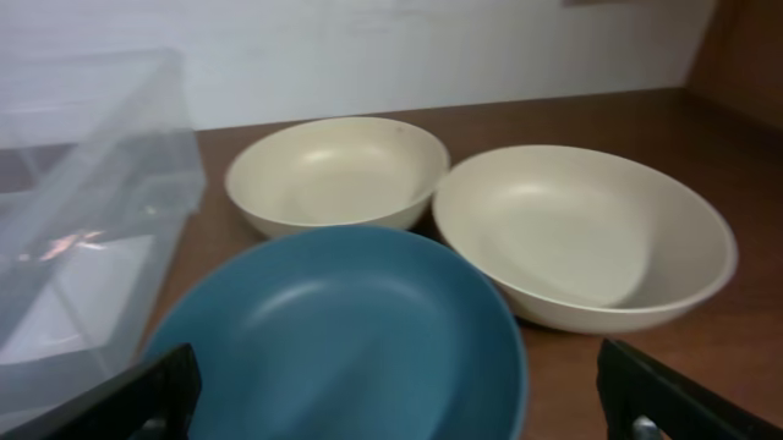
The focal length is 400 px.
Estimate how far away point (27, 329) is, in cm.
16.9
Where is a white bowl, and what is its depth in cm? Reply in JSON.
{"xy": [602, 245], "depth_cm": 33.3}
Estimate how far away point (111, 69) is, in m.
0.384
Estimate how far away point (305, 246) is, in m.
0.283
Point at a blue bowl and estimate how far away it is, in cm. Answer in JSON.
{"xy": [349, 328], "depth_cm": 26.6}
